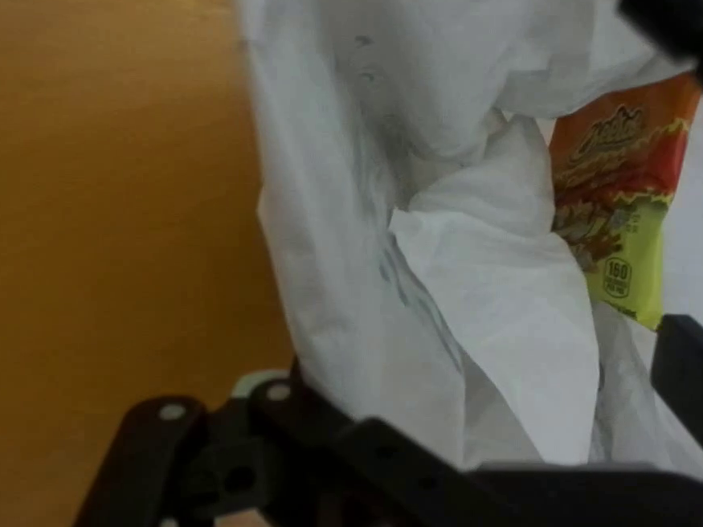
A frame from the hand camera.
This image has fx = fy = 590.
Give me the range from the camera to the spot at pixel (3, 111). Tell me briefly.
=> Depth: 16.1cm.
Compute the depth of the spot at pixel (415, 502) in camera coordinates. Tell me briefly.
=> 7.9cm or so.
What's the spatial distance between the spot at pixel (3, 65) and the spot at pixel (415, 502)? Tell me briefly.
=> ~15.5cm
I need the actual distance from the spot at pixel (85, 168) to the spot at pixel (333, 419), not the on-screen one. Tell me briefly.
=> Just about 12.1cm.
